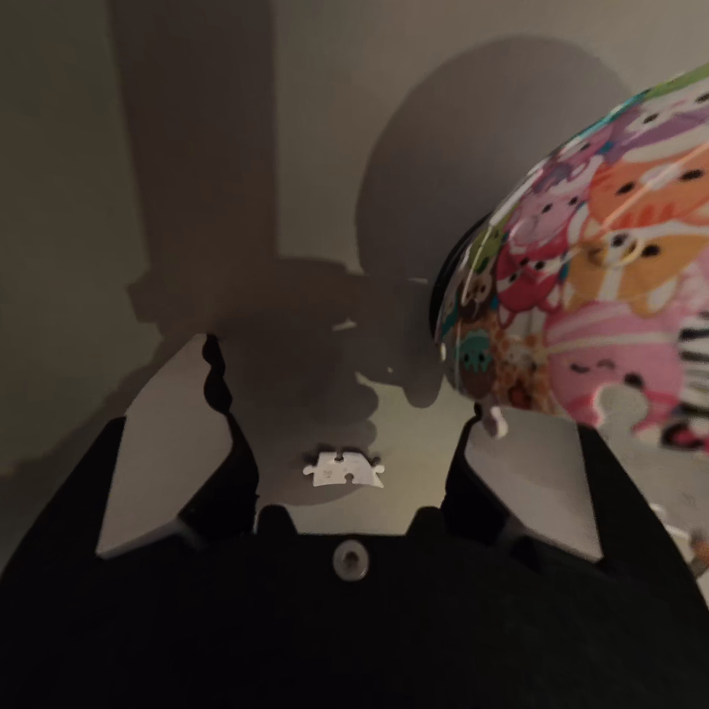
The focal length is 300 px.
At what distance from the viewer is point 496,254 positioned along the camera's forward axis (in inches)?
2.57

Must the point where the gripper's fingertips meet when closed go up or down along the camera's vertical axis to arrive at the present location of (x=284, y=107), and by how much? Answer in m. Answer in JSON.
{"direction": "up", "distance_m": 0.078}

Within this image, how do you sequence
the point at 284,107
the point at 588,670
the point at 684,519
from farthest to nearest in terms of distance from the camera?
the point at 284,107 → the point at 684,519 → the point at 588,670

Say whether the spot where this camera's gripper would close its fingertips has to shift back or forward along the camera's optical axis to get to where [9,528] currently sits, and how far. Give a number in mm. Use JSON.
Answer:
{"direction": "forward", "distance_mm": 21}

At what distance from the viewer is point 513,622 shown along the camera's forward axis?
43 millimetres

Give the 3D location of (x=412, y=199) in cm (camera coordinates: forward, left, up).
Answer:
(12.2, -2.4, 6.4)

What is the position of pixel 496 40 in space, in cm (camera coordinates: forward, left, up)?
(10.4, -5.0, 11.0)

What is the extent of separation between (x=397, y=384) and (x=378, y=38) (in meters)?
0.135

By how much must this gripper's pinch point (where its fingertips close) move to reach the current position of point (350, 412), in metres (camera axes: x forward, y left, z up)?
(0.015, 0.002, -0.041)

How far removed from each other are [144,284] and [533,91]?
0.170 meters

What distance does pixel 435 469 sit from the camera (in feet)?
0.589

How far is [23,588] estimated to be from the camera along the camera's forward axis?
48mm

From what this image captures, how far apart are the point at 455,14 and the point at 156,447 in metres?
0.163

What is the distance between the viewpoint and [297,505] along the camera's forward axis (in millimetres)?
179

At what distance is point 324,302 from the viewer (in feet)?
0.442

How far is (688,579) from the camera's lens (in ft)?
0.167

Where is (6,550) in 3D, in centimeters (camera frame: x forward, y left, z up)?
(16.9, 19.8, -11.2)

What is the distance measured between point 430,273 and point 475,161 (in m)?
0.045

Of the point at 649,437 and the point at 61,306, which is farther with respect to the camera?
the point at 61,306

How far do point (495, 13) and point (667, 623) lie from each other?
168mm

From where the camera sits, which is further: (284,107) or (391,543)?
(284,107)

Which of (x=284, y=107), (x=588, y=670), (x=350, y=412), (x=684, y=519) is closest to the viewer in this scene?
(x=588, y=670)

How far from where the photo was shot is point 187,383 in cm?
9.1

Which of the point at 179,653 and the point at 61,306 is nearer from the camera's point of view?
the point at 179,653

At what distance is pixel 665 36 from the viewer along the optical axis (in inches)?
4.26

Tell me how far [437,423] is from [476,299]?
112 millimetres

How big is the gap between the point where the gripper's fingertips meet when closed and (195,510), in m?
0.098
